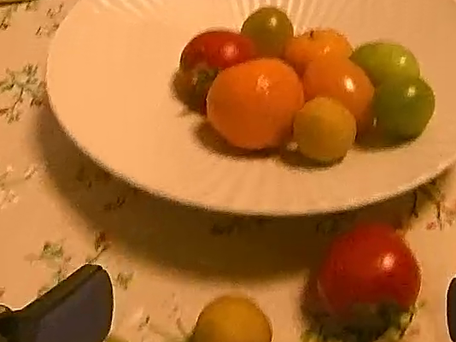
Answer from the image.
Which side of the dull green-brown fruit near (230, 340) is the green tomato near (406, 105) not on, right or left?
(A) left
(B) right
(A)
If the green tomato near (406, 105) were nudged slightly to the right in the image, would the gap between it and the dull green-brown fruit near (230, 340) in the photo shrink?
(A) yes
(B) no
(B)
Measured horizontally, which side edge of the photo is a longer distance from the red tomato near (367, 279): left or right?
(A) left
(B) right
(A)
